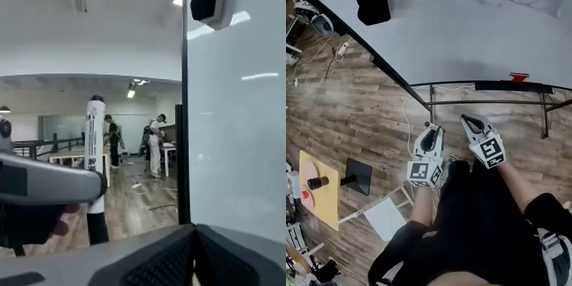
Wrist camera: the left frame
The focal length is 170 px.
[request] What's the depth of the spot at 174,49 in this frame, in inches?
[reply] Its depth is about 121.0 in.
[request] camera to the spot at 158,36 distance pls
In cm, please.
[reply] 299.3 cm.
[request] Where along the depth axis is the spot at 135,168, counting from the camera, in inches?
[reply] Approximately 179.0 in.
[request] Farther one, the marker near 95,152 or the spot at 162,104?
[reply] The spot at 162,104 sits farther back.
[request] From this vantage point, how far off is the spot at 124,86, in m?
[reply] Estimated at 4.529 m.
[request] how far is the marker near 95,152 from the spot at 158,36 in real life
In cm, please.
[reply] Approximately 350.0 cm.
